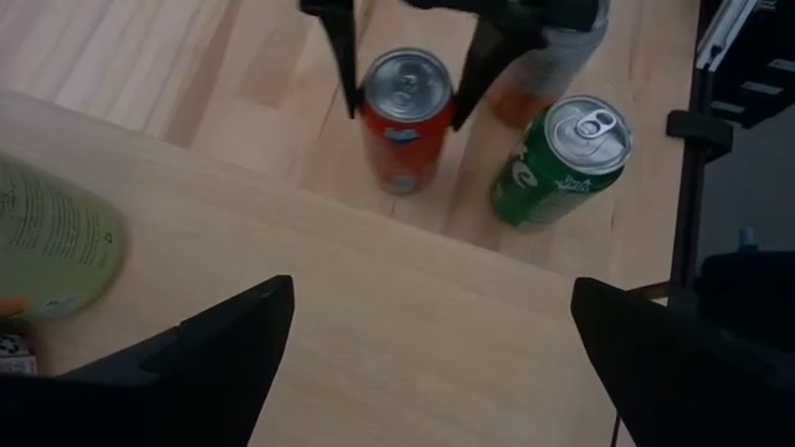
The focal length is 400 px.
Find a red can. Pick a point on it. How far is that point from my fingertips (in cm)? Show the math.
Where the fingertips would meet: at (437, 297), depth ≈ 11.0 cm
Red can: at (406, 104), depth ≈ 24.2 cm
Forward = object depth − fingertip depth = 24.2 − 11.0 = 13.2 cm
Right of the fingertips ≈ -0.6 cm
Down from the fingertips ≈ -9.3 cm
Total distance = √(forward² + right² + down²) = √(13.2² + (-0.6)² + (-9.3)²) = 16.2 cm
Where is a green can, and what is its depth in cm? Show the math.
Pixel: (564, 167)
Edge pixels: (528, 133), (591, 195)
Span in pixels = √((591 − 528)² + (195 − 133)²) = 88 px
Physical span ≈ 5.5 cm
Distance from the camera = focal length × physical span ÷ span in pixels = 400 × 5.5 ÷ 88 = 25.0 cm
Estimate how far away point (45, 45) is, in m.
0.386
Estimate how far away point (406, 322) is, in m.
0.190
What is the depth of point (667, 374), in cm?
7.5
